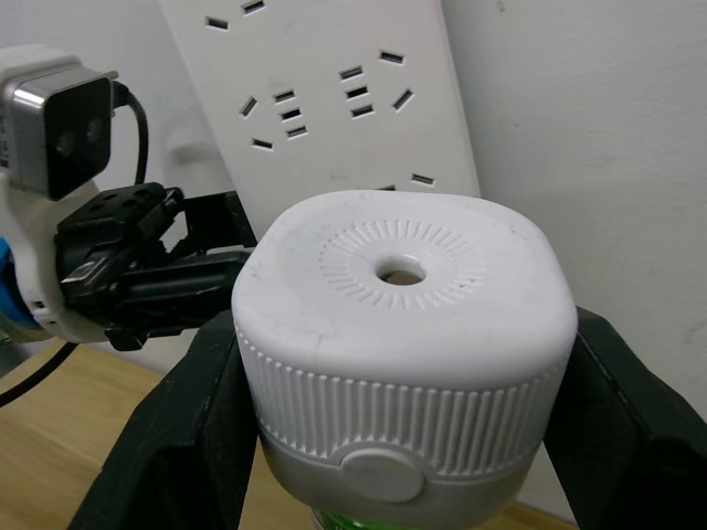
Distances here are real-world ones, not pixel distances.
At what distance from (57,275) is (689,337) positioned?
27.8 cm

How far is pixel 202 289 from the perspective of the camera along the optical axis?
142 millimetres

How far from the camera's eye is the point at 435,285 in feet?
0.24

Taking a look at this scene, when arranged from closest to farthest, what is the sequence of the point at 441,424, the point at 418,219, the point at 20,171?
the point at 441,424 → the point at 418,219 → the point at 20,171

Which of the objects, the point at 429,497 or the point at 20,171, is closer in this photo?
the point at 429,497

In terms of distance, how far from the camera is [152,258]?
167 mm

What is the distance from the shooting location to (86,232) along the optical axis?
0.509 ft

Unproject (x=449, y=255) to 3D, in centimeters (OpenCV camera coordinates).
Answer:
(1.8, -0.2, 8.1)

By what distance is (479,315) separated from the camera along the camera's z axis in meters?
0.07

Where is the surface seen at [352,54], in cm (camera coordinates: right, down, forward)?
(0.0, -6.6, 13.2)

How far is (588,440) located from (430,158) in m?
0.10

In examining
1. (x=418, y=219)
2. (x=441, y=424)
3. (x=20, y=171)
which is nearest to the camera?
(x=441, y=424)

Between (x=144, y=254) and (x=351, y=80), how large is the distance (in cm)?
10.0

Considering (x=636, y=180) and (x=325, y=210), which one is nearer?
(x=325, y=210)

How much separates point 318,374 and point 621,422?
44mm

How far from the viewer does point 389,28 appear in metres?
0.13

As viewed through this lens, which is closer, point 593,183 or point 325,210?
point 325,210

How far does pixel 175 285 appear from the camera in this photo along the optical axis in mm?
146

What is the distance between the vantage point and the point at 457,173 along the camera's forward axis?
0.15 m

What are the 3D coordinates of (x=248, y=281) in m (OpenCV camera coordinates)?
(-0.018, 0.002, 0.073)

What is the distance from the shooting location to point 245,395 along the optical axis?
0.07m

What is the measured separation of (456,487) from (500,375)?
0.070 ft
